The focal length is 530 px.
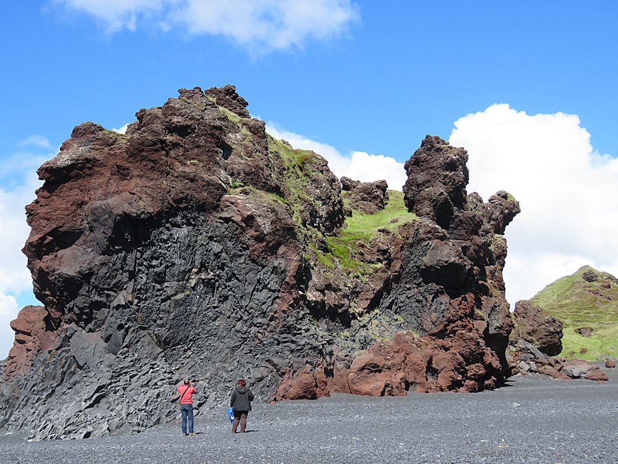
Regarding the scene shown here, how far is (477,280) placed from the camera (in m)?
44.7

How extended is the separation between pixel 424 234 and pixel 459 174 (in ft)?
42.1

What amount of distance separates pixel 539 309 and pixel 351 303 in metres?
41.9

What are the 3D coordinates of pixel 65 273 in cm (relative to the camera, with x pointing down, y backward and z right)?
(258, -3250, -1502)

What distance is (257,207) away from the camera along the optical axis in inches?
1352

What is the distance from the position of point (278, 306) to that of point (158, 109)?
16752 mm

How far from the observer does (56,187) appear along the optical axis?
34.3 metres

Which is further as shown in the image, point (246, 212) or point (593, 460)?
point (246, 212)

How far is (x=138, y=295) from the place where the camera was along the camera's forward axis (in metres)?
32.0

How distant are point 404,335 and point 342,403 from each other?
31.1ft

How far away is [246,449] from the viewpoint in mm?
16141

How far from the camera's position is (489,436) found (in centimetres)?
1716

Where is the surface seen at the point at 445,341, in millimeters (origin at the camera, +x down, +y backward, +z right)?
(7775, -37281, 9646)

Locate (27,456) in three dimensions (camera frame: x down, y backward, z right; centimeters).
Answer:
(751, -1761, -940)

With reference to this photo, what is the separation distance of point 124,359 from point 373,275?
18.6 metres

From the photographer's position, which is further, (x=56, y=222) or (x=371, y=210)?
(x=371, y=210)

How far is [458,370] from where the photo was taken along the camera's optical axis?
36.2m

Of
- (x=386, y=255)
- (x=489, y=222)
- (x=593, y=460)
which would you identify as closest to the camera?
(x=593, y=460)

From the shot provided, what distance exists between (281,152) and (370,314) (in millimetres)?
17130

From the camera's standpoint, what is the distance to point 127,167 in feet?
113

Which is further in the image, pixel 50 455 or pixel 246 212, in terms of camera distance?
pixel 246 212

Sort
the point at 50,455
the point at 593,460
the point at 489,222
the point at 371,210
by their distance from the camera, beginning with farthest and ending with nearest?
the point at 489,222 → the point at 371,210 → the point at 50,455 → the point at 593,460

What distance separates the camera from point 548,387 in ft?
133
